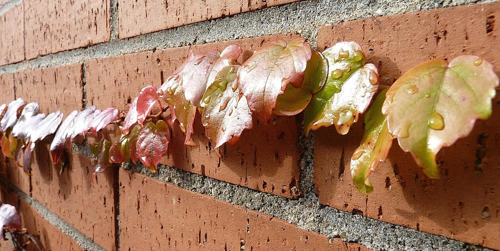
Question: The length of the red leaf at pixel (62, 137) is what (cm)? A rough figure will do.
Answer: ~4 cm

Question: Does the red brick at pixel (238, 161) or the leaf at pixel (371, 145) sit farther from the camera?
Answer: the red brick

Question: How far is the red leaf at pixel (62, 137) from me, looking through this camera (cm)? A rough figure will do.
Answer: ~32 cm

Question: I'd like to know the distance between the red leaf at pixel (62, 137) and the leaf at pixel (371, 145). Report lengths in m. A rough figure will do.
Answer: ~0.24 m

